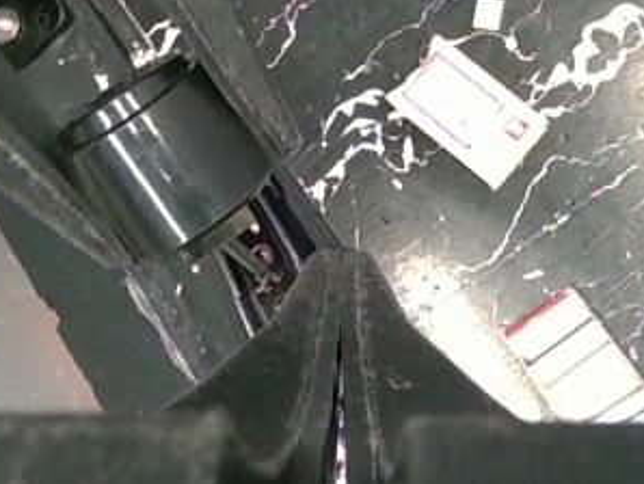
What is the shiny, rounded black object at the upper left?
It is a glossy black cylinder, set among other dark parts.
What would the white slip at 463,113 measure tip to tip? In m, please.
About 0.064 m.
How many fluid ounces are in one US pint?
16 US fluid ounces
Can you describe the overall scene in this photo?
A dark gripper reaches in from the bottom of the view, over a dark surface with white marble-like veins. A shiny black cylinder sits among dark parts at the upper left, and pale, flat rectangular pieces lie on the right. Bright light reflects off the surface near the middle.
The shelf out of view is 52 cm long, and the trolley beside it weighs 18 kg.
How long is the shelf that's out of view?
52 cm
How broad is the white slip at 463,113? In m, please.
About 0.039 m.
